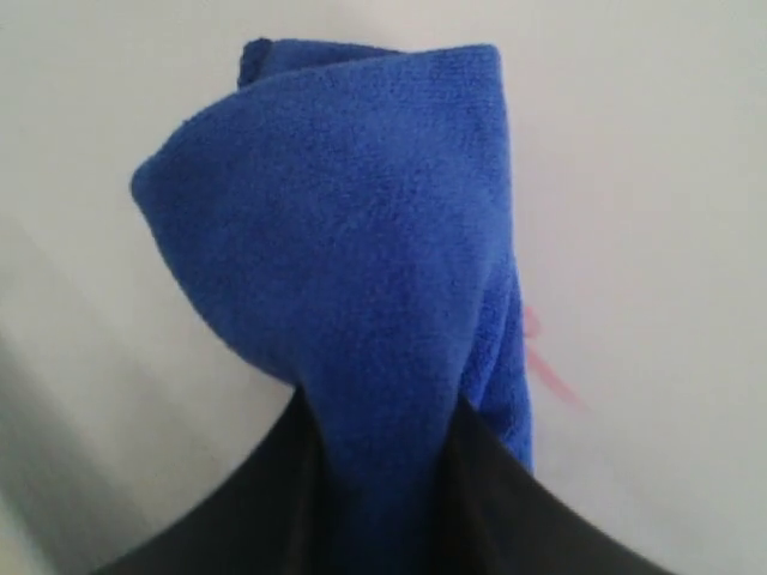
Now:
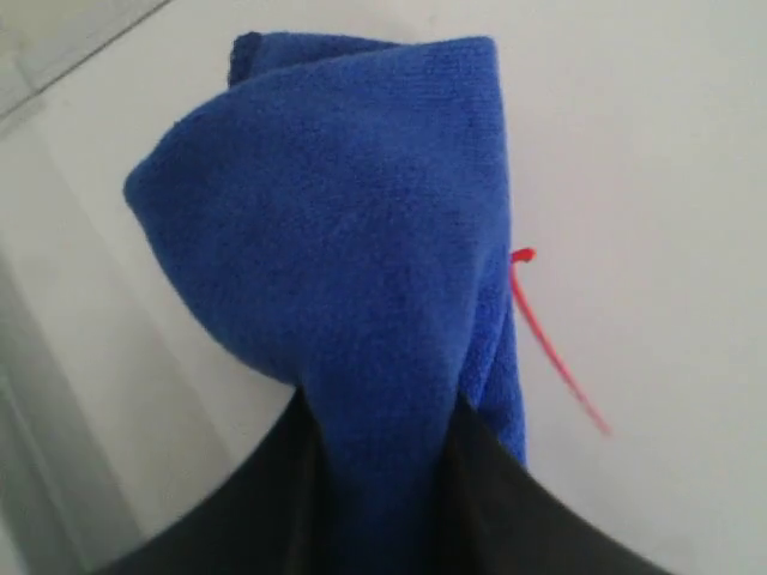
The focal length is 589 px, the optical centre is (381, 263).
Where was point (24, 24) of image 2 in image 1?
out of view
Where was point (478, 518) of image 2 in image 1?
on the gripper
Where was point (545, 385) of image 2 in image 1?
hidden
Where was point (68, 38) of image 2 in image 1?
out of view
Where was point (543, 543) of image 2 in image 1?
on the gripper
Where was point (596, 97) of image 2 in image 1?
out of view
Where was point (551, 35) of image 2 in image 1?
out of view
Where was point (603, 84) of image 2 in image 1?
out of view
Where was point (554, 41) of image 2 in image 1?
out of view
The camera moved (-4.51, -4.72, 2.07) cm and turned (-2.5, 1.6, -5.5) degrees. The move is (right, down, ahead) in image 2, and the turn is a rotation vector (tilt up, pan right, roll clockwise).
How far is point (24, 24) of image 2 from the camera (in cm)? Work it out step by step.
In image 1: out of view, so can't triangulate
Depth ≈ 17.4 cm
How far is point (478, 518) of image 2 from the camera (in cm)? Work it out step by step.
In image 1: it moves with the camera, so can't triangulate
Depth ≈ 6.5 cm
